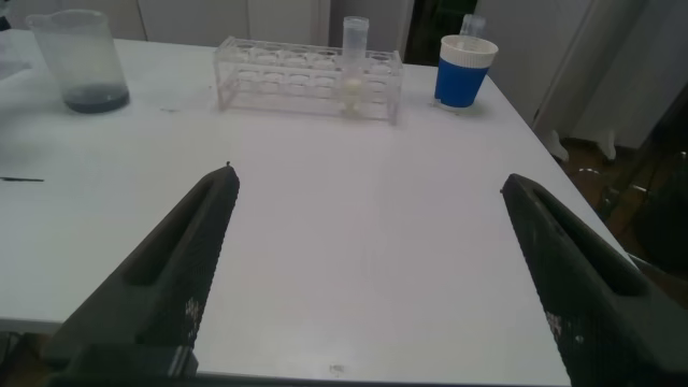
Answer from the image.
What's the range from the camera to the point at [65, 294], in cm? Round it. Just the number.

25

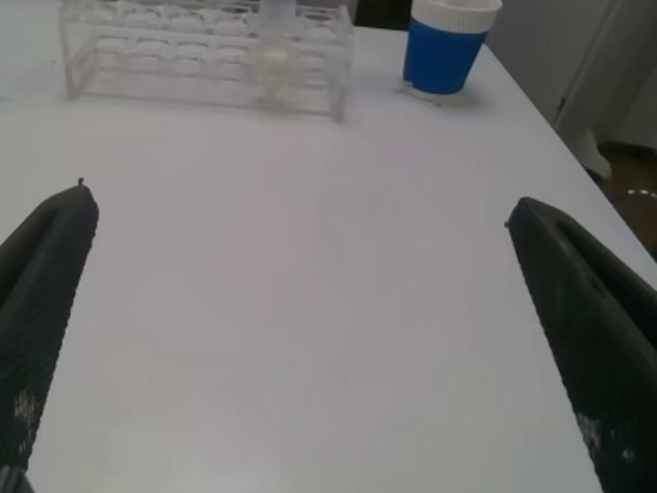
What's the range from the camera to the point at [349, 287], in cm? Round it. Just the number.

33

